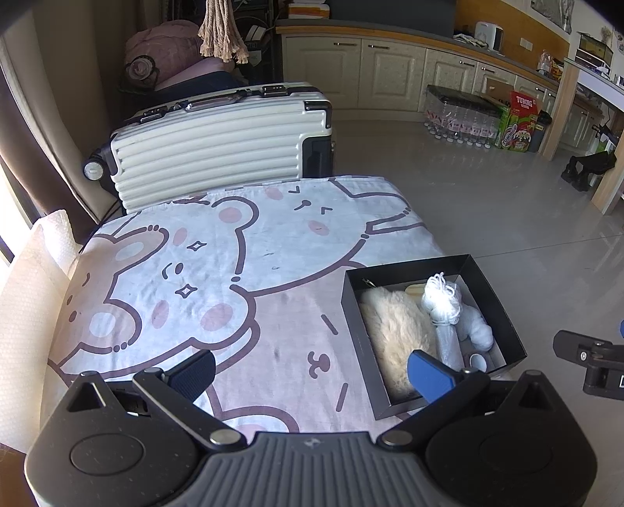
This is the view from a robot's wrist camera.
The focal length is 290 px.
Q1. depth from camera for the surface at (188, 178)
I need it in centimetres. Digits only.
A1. 54.5

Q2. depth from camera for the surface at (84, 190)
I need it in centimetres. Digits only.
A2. 46.8

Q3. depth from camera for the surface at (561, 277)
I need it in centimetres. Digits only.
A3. 67.6

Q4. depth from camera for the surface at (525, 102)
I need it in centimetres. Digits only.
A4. 103.3

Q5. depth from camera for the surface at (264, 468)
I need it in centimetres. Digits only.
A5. 5.0

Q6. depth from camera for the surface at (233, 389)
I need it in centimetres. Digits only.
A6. 33.3

